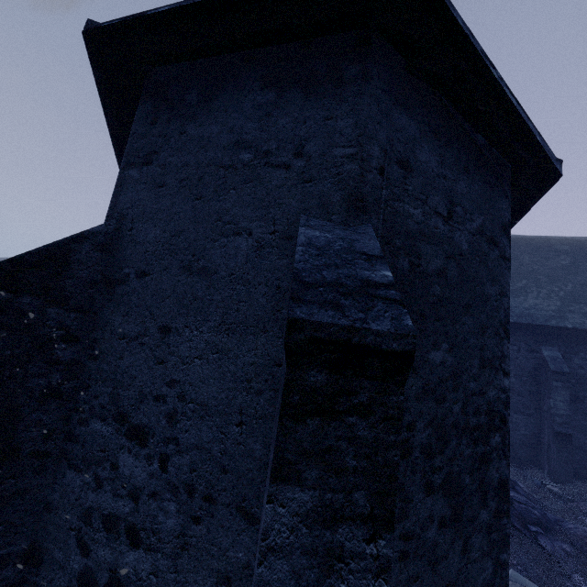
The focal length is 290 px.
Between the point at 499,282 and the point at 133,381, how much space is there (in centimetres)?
486

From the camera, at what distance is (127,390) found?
2941 mm

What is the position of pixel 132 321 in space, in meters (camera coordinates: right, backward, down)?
(-1.71, -3.12, 0.30)

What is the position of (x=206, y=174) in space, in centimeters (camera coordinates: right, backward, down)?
(-97, -329, -133)

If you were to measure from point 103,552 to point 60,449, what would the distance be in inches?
41.5

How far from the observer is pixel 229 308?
2830 millimetres

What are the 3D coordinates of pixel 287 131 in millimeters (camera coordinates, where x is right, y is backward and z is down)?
(-63, -3119, -1720)

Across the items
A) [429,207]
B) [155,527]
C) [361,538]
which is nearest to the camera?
[361,538]

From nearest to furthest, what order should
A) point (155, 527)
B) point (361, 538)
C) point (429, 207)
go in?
point (361, 538)
point (155, 527)
point (429, 207)

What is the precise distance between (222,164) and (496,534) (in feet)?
18.0

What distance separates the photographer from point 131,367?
2988 mm

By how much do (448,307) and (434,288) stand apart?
35 centimetres

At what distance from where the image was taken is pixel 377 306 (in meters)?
1.70

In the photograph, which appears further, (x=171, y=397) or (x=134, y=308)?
(x=134, y=308)

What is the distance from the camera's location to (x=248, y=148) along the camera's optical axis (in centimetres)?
322

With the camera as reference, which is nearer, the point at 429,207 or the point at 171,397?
the point at 171,397

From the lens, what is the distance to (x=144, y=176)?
356 centimetres

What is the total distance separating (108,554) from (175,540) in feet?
2.31

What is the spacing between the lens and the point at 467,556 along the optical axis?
3.23 meters

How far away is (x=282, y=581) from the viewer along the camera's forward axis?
4.42 ft

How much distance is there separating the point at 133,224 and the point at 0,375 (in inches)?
75.1

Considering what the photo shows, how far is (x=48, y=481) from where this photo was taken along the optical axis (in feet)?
9.59
